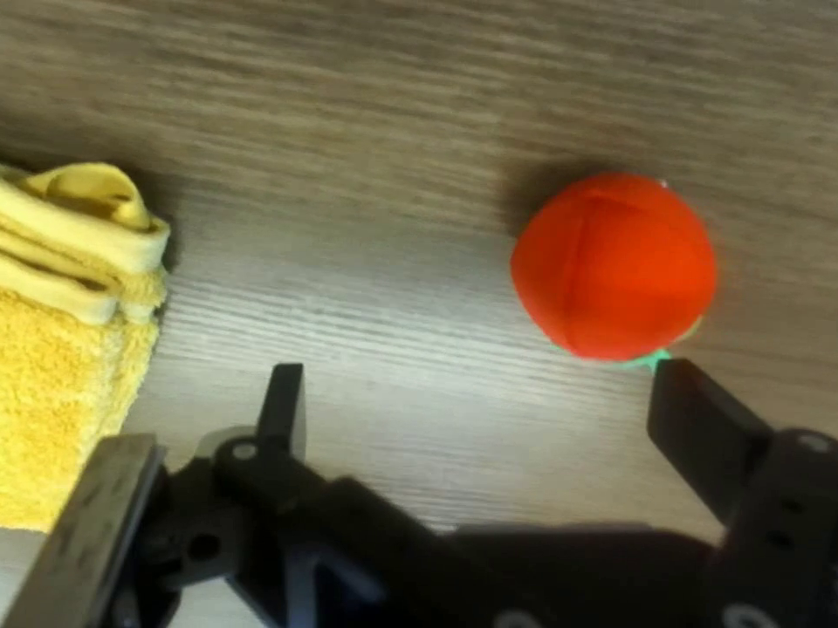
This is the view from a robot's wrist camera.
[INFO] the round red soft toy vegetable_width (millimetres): 47
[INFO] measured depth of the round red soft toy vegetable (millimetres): 158
